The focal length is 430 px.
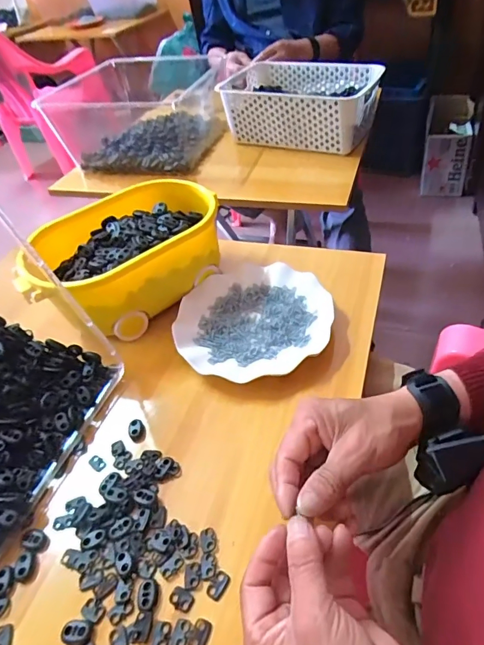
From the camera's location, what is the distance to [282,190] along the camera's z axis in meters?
0.770

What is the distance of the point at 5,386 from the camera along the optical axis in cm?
45.5

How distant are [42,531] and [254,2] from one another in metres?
1.430

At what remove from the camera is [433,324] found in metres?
1.106

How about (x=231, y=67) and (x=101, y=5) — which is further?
(x=101, y=5)

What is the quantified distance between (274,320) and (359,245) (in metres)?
0.699

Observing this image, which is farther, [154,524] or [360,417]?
[154,524]

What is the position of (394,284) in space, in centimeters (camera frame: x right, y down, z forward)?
(43.7, -11.0, 116.6)

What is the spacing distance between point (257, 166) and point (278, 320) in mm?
436

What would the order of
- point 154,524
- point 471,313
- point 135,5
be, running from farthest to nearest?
1. point 135,5
2. point 471,313
3. point 154,524

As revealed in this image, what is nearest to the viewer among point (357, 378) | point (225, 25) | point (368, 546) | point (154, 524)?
point (154, 524)

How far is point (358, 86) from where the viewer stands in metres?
0.894

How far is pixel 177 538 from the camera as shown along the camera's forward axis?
36.8cm

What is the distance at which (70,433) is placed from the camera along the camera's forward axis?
0.458m

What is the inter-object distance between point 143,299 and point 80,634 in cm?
31.6

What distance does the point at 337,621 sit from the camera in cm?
24.3

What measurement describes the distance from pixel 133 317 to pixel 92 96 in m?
1.721

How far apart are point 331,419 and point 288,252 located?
1.169 ft

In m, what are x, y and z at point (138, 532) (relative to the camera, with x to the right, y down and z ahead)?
(-0.083, 0.174, 0.378)

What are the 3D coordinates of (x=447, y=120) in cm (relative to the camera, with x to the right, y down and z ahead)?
(74.8, -73.2, 142.9)

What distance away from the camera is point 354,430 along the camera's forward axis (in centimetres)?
31.5

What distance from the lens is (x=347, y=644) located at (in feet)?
0.771

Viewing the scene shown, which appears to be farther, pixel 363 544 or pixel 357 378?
pixel 357 378
